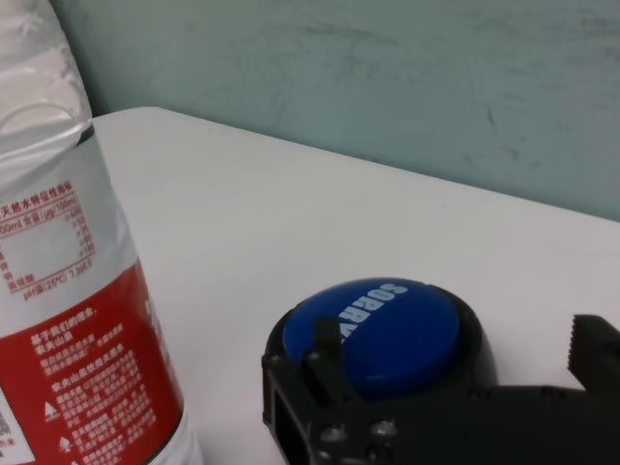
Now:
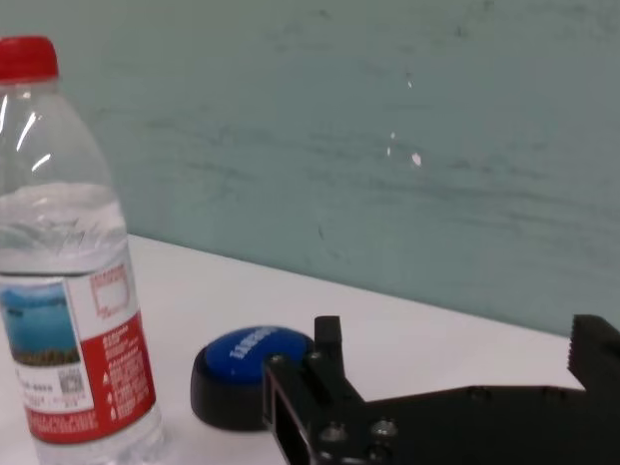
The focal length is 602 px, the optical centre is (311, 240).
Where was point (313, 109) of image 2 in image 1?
out of view
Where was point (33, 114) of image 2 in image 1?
out of view
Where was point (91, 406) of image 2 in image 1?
[29, 459]
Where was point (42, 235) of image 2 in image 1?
out of view
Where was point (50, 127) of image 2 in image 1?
out of view
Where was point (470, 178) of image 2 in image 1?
out of view
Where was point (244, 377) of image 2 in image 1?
hidden
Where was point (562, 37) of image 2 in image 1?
out of view
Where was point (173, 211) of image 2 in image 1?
[292, 99]
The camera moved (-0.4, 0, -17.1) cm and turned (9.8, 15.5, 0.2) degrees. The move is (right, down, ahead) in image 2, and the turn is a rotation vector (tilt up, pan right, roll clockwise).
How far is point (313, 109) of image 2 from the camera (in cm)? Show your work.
In image 1: out of view, so can't triangulate
Estimated depth ≈ 52.8 cm
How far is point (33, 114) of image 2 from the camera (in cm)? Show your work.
In image 1: out of view, so can't triangulate
Estimated depth ≈ 26.0 cm
